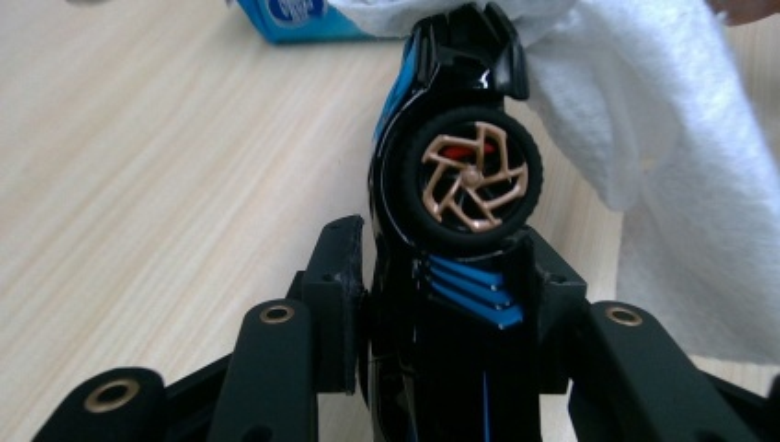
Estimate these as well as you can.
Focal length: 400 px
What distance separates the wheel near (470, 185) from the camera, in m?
I'd estimate 0.072 metres.

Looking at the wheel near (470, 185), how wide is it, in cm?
My estimate is 2.6 centimetres.

